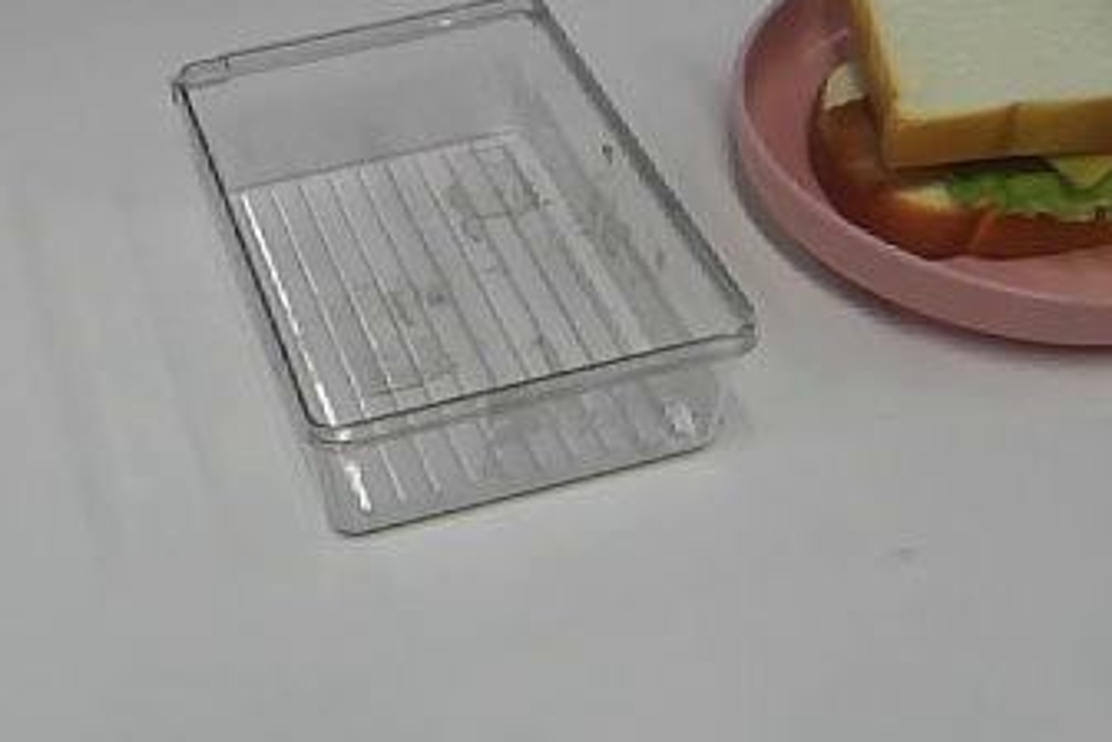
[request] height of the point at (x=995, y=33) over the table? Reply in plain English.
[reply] The point at (x=995, y=33) is 58 millimetres above the table.
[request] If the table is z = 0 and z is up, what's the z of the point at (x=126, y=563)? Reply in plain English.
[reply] Measured up from the table, the point at (x=126, y=563) is at 0 millimetres.
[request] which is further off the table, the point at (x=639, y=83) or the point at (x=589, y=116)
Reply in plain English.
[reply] Of the point at (x=639, y=83) and the point at (x=589, y=116), the point at (x=589, y=116) is higher.
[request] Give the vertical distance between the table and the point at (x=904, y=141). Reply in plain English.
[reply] The point at (x=904, y=141) is 45 millimetres above the table.
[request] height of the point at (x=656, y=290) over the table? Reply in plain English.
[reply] Relative to the table, the height of the point at (x=656, y=290) is 17 millimetres.
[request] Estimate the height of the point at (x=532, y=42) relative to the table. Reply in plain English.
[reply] Relative to the table, the height of the point at (x=532, y=42) is 42 millimetres.
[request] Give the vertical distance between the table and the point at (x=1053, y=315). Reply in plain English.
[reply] Relative to the table, the height of the point at (x=1053, y=315) is 19 millimetres.
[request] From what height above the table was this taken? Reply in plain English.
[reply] The lens's height over the table is 357 millimetres.
